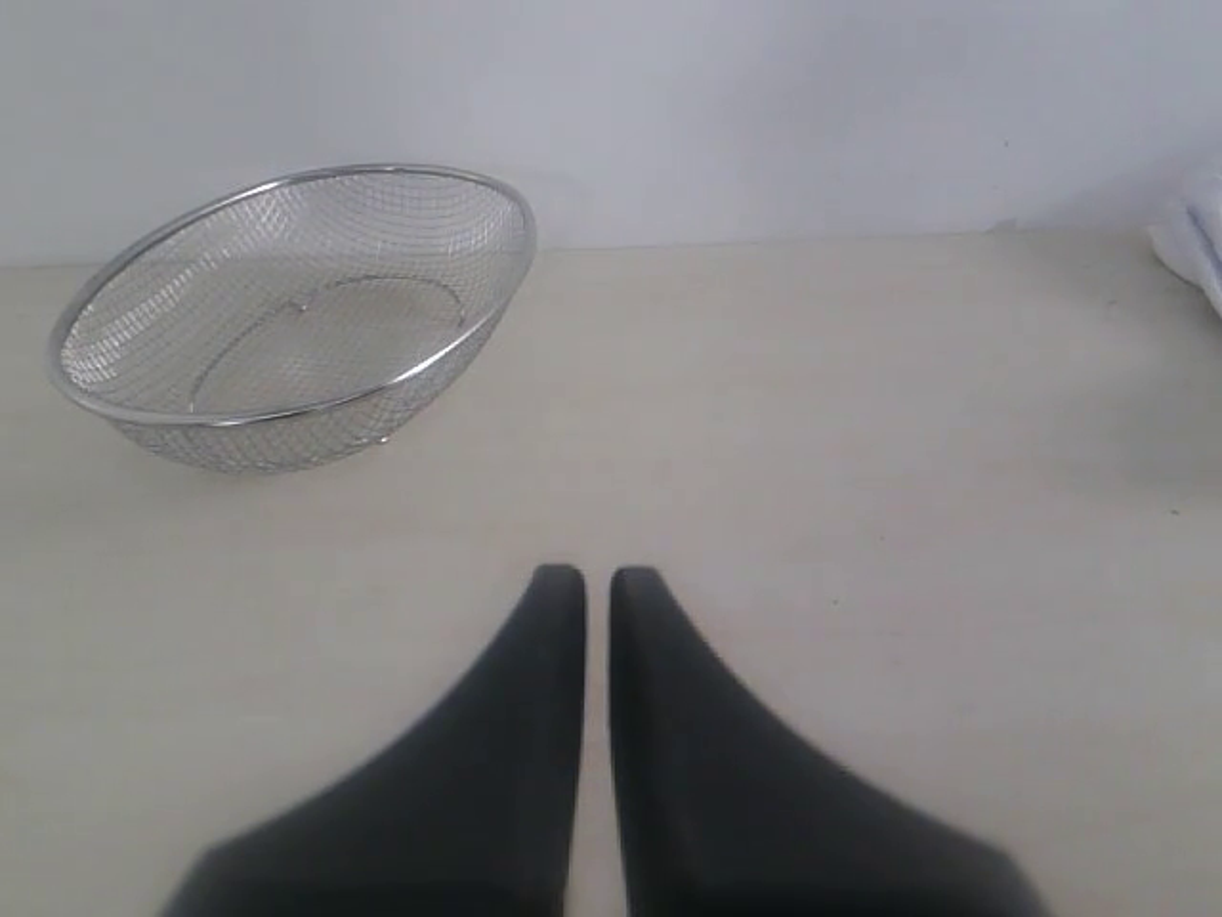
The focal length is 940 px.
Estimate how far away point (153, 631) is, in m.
0.373
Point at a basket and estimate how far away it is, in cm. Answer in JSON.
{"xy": [289, 316], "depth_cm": 58.4}
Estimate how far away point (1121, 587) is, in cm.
39.1
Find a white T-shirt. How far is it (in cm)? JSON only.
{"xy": [1201, 237], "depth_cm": 61.2}
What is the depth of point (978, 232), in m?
0.693
